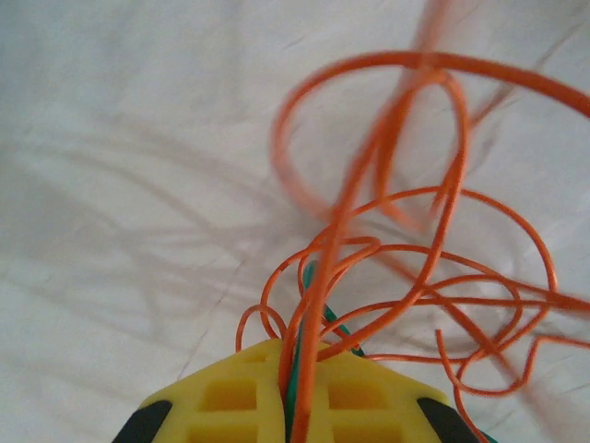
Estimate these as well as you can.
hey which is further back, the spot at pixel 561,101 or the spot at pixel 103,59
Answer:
the spot at pixel 103,59
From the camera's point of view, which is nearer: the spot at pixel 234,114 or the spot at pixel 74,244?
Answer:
the spot at pixel 234,114
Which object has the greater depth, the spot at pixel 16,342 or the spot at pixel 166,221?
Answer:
the spot at pixel 16,342
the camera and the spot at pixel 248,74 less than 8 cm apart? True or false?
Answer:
false
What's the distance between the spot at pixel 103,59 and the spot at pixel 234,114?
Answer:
~4.6 cm
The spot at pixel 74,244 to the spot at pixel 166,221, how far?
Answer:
~3.9 cm
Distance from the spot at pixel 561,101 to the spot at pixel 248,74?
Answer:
~8.4 cm
